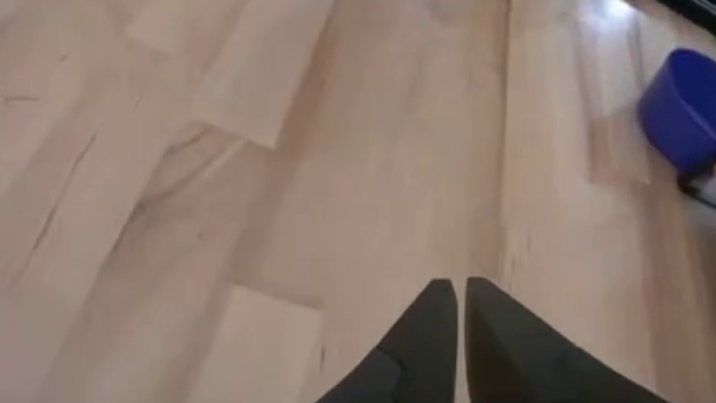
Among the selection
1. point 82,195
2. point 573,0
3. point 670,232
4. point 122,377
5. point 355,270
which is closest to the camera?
point 122,377

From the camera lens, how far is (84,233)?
234 millimetres

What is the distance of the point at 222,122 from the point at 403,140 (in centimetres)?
10.4

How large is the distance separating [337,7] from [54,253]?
0.764 ft

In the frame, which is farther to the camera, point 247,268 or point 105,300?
point 247,268

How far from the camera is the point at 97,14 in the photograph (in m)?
0.295

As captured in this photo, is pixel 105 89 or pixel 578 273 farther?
pixel 578 273

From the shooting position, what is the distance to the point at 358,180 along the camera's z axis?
29.8 centimetres

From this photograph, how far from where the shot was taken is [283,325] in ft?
0.791

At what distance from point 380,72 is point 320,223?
0.410 ft

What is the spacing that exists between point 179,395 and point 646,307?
0.905 feet

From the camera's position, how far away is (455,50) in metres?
0.392

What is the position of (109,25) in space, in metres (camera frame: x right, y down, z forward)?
(-0.127, -0.090, 0.293)

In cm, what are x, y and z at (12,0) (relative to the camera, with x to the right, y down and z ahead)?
(-16.7, -9.8, 28.1)

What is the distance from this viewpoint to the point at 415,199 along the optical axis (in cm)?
30.5

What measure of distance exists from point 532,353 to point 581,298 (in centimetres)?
26.6

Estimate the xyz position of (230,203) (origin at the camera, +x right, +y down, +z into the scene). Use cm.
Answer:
(-5.9, 0.1, 26.4)

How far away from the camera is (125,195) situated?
0.249 meters

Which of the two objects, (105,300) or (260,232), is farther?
(260,232)

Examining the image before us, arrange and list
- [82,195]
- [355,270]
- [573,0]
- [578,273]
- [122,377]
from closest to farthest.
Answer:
[122,377] < [82,195] < [355,270] < [578,273] < [573,0]

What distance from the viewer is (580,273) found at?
32.0 cm

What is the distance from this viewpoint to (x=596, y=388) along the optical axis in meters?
0.061
